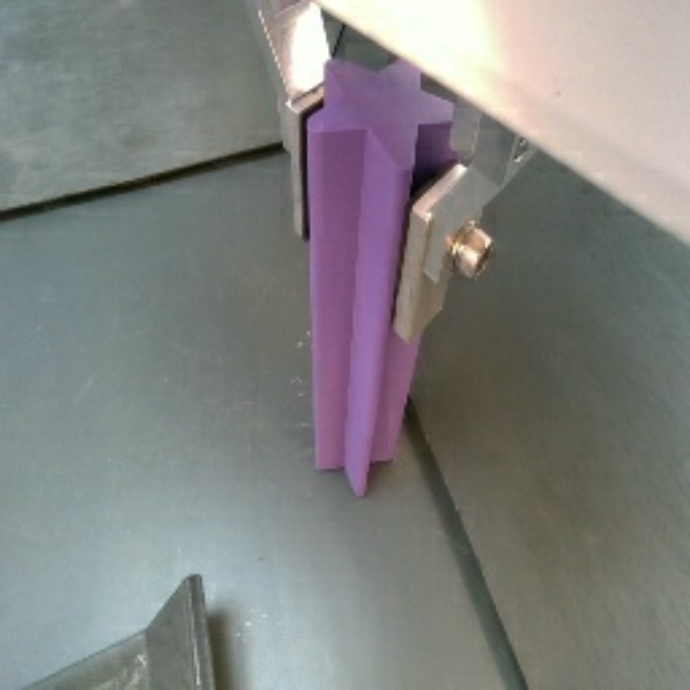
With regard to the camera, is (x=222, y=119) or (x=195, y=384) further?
(x=222, y=119)

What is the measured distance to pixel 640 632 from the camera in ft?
0.51

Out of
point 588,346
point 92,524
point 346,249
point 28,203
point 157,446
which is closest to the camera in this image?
point 346,249

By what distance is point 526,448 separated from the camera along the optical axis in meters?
0.19

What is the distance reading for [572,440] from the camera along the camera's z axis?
0.18 meters

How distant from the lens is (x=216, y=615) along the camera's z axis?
194 millimetres

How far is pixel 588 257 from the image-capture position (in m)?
0.19

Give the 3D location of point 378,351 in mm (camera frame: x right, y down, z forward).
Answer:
(16, 1, 160)

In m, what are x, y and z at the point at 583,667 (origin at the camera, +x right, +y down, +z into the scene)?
(0.096, 0.093, 0.163)

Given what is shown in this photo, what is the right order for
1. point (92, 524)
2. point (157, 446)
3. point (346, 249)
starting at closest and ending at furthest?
point (346, 249), point (92, 524), point (157, 446)

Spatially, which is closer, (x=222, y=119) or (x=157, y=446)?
(x=157, y=446)

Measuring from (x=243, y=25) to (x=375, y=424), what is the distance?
0.895 feet

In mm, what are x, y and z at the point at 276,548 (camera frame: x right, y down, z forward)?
(-30, 74, 209)

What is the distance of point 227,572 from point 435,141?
0.17 m

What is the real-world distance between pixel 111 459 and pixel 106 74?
0.22m

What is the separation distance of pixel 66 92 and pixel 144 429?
0.682ft

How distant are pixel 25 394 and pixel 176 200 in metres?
0.15

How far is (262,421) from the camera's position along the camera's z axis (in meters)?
0.24

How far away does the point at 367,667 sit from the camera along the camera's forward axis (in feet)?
0.61

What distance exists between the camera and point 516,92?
6.9cm

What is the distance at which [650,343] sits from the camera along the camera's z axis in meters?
0.17

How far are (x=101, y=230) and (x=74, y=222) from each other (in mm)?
23
